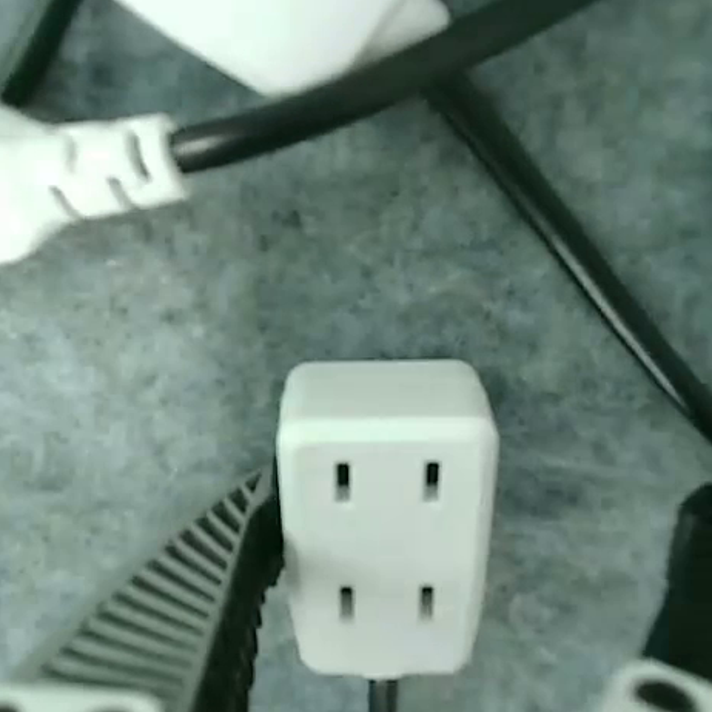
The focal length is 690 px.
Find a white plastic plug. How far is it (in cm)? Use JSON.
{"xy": [387, 443], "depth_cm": 9.2}
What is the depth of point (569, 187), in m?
0.099
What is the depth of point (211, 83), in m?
0.092
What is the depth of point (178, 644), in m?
0.082
